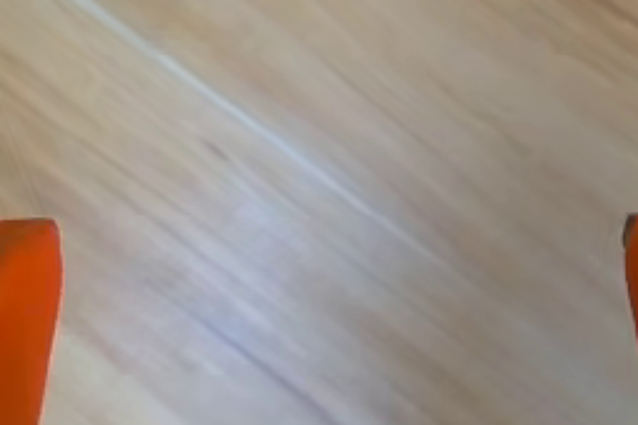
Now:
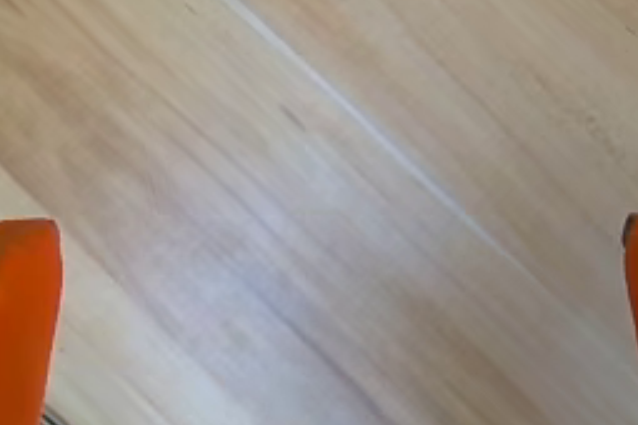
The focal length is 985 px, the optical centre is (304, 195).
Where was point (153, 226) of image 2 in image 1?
[96, 269]
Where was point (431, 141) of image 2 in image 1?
[348, 157]
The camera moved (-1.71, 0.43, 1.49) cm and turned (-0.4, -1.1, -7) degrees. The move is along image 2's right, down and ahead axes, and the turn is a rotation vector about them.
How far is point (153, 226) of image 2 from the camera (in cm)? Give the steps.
Match in image 1: (96, 269)
Lens distortion: small
Corrected for the turn = (96, 269) rotated by (0.4, 1.1, 7) degrees = (109, 237)
Shift in x = 109 − 153 = -44 px
Pixels from centre = 109 − 304 = -195 px
Depth = (focal length × move right − pixels from centre × move ahead) ÷ shift = (985 × (-1.71) − (-195) × 1.49) ÷ (-44) = (-1684.35 − (-290.55)) ÷ (-44) = -1393.8 ÷ (-44) = 31.7 cm
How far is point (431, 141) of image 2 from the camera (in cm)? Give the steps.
Match in image 1: (348, 157)
Lens distortion: small
Corrected for the turn = (348, 157) rotated by (0.4, 1.1, 7) degrees = (372, 157)
Shift in x = 372 − 431 = -59 px
Pixels from centre = 372 − 304 = 68 px
Depth = (focal length × move right − pixels from centre × move ahead) ÷ shift = (985 × (-1.71) − 68 × 1.49) ÷ (-59) = (-1684.35 − 101.32) ÷ (-59) = -1785.67 ÷ (-59) = 30.3 cm
